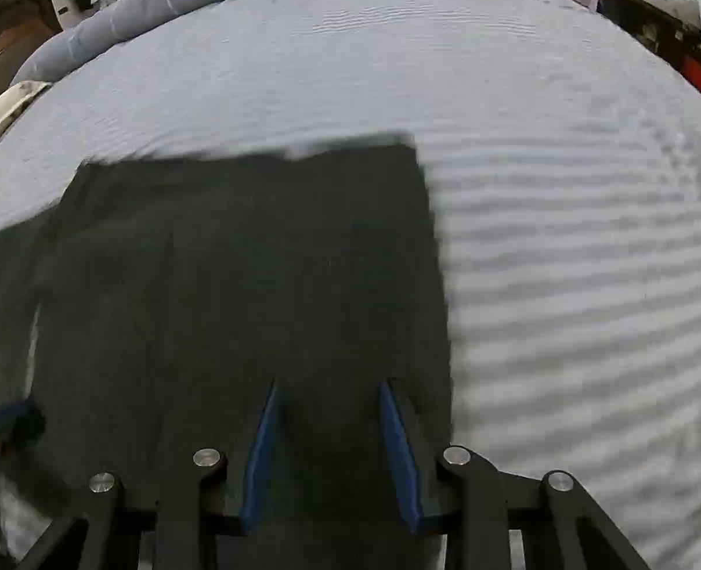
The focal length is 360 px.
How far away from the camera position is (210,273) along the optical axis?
0.159 m

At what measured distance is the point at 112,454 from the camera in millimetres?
124

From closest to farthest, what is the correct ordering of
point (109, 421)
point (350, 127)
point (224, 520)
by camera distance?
point (224, 520) → point (109, 421) → point (350, 127)

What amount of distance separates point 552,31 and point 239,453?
1.858ft

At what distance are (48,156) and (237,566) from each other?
1.716 ft

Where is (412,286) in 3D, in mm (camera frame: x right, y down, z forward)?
(26, 1, 145)

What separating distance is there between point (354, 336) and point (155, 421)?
0.309 feet

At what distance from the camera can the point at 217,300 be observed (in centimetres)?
15.2

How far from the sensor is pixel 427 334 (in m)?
0.136

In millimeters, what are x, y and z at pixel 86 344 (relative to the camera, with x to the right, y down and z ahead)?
(-144, 32, 154)

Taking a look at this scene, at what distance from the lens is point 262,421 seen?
89 mm

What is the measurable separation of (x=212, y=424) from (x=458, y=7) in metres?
0.580

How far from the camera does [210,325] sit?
0.147 meters

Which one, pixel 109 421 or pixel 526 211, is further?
pixel 526 211

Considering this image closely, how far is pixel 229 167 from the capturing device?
0.672 feet

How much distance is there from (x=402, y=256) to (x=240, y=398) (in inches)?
3.50

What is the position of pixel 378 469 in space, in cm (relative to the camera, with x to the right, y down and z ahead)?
(1.0, 6.4, 11.2)

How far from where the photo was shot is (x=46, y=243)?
21.1cm

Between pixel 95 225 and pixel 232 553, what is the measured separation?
22.0 cm

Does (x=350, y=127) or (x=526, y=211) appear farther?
(x=350, y=127)

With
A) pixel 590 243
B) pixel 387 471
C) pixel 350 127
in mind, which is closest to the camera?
pixel 387 471

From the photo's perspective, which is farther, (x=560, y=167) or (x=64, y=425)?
(x=560, y=167)

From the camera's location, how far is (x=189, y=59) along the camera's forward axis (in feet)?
1.285
